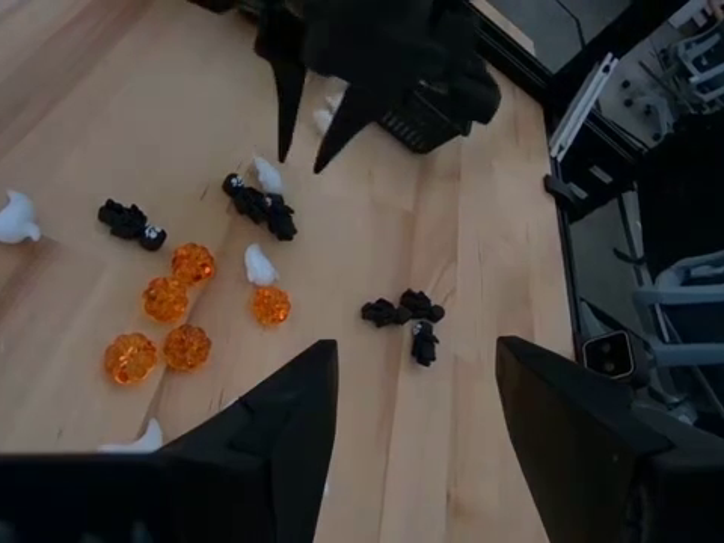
the surface at (700, 23) z-depth: 344.7 cm.
depth at the surface at (317, 169): 32.2 cm.
the surface at (584, 377) depth (from camera): 8.0 cm.
